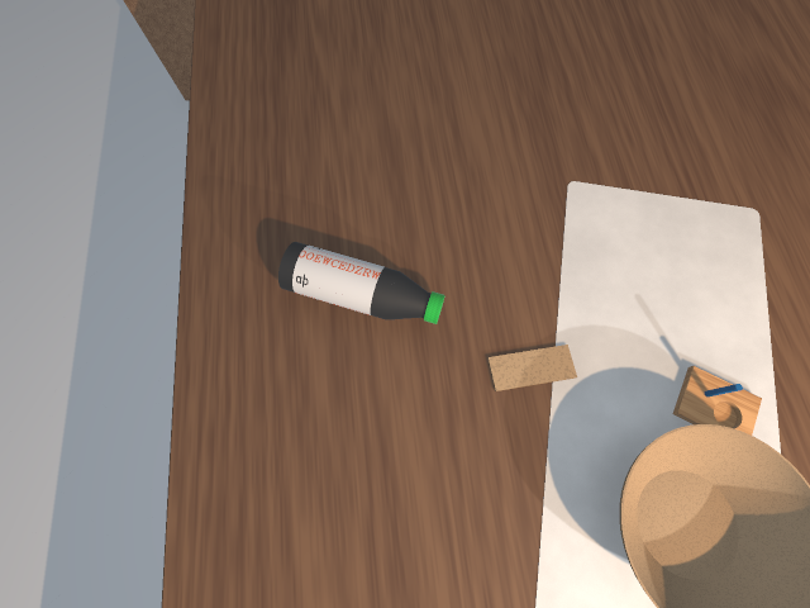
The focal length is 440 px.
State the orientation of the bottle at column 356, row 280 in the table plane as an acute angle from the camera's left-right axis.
17°
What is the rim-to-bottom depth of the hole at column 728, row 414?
0.8 cm
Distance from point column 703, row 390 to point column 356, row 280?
34.7 cm
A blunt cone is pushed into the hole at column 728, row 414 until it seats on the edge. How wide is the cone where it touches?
2.6 cm
